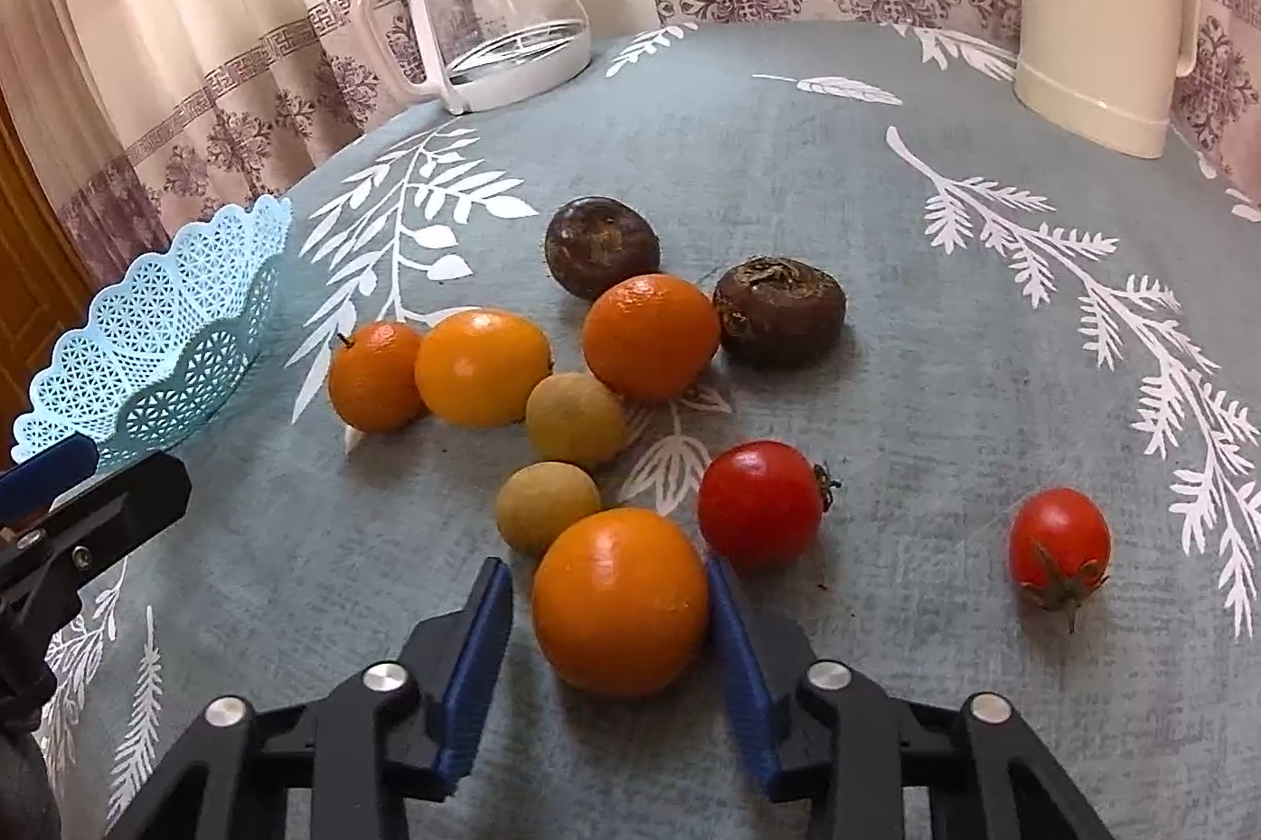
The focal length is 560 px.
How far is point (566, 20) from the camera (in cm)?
41.5
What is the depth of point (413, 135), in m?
0.42
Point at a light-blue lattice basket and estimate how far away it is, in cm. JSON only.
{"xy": [167, 344], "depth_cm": 28.4}
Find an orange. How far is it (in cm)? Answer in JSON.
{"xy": [619, 589], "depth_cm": 10.1}
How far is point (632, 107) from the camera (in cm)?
32.3
